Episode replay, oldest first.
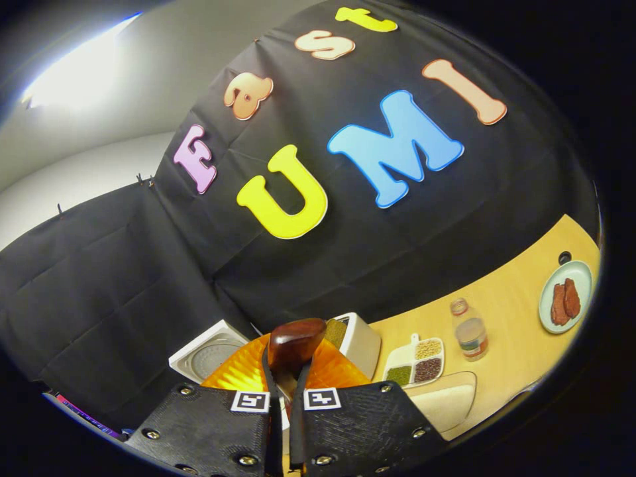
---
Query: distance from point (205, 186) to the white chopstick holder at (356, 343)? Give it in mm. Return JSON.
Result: {"answer_mm": 902}
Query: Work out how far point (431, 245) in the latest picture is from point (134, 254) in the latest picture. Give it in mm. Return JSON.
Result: {"answer_mm": 1359}
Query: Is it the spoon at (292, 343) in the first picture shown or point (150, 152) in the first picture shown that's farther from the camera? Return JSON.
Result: {"answer": "point (150, 152) in the first picture shown"}
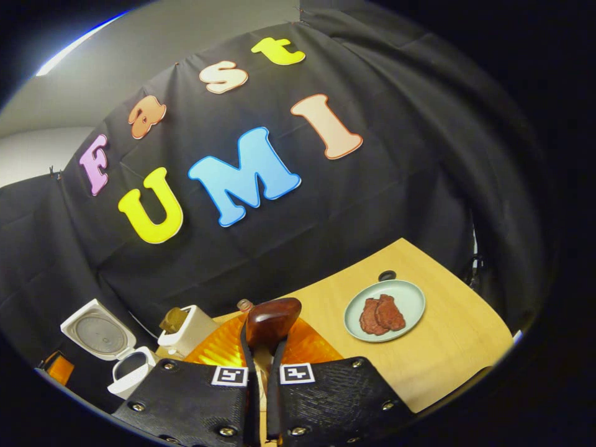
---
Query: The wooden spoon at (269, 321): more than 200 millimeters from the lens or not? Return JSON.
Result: {"answer": false}
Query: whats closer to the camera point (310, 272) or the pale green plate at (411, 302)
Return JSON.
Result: {"answer": "pale green plate at (411, 302)"}
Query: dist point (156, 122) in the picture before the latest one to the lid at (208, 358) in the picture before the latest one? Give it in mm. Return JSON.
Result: {"answer_mm": 2852}
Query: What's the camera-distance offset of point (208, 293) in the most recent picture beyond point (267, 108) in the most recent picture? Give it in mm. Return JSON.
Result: {"answer_mm": 117}
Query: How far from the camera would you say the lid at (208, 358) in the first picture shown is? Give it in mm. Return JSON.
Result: {"answer_mm": 426}
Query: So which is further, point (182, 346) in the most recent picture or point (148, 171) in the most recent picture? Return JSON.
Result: {"answer": "point (148, 171) in the most recent picture"}
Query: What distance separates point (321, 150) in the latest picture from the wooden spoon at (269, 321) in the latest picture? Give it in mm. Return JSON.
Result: {"answer_mm": 695}
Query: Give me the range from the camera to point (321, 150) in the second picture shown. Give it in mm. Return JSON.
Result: {"answer_mm": 676}
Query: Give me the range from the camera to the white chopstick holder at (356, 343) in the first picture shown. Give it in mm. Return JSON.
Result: {"answer_mm": 463}
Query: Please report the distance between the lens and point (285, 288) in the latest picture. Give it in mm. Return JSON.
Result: {"answer_mm": 770}
